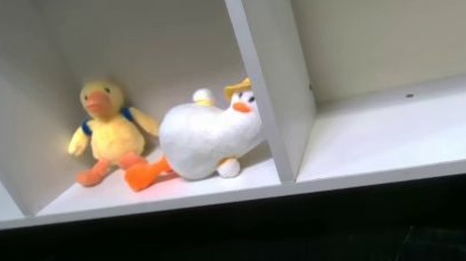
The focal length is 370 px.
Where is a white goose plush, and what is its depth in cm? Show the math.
Position in the image: (210, 134)
Edge pixels: (183, 105), (199, 178)
Span in the image = √((199 - 183)² + (178 - 105)²) = 75 px
Physical span ≈ 7.4 cm
Depth = focal length · physical span / span in the image = 370 · 7.4 / 75 = 36.5 cm
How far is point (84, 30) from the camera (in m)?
0.468
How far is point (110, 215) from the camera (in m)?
0.388
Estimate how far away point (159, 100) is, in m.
0.498
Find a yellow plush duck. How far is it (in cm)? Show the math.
Position in the image: (111, 133)
Edge pixels: (78, 129), (143, 144)
Span in the image = √((143 - 78)² + (144 - 129)²) = 67 px
Physical span ≈ 8.3 cm
Depth = focal length · physical span / span in the image = 370 · 8.3 / 67 = 45.8 cm
